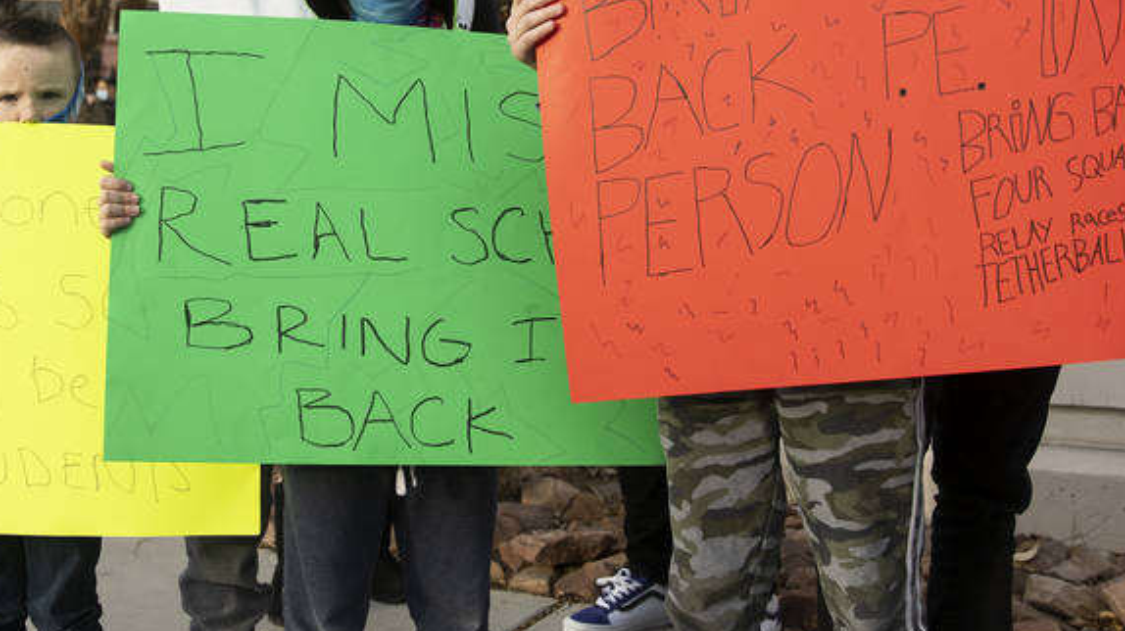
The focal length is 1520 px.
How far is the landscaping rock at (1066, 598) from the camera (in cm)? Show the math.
Opposite edges: (1023, 588), (1108, 610)
Actual size ≈ 22.2 cm
Apparent size = √((1108 − 1023)² + (610 − 588)²) = 88 px
Depth = focal length × actual size ÷ apparent size = 1520 × 22.2 ÷ 88 = 383.5 cm
